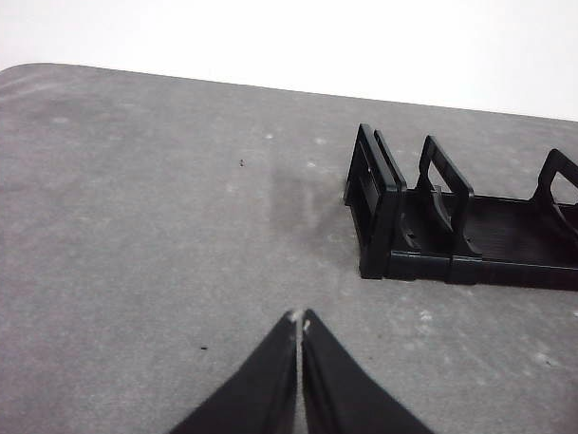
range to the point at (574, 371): 27.1cm
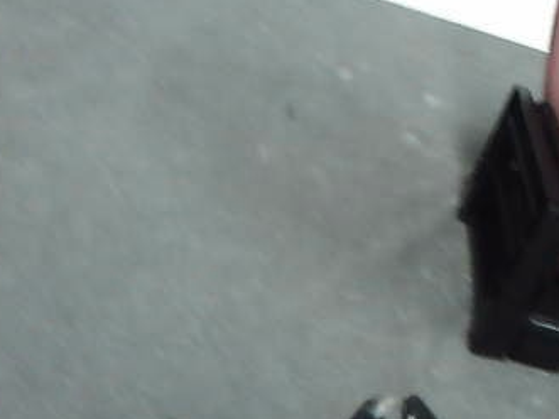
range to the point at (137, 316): 29.3cm
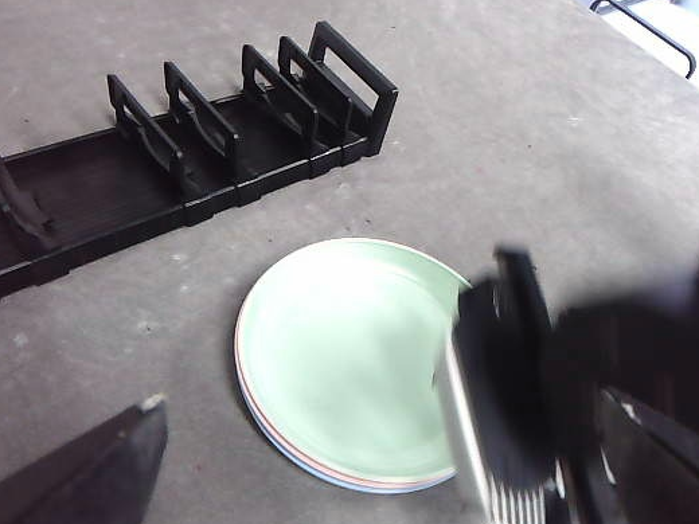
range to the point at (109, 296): 46.3cm
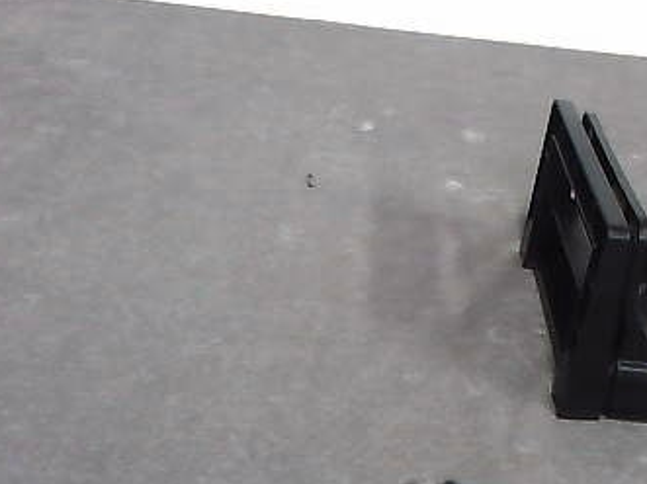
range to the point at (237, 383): 32.4cm
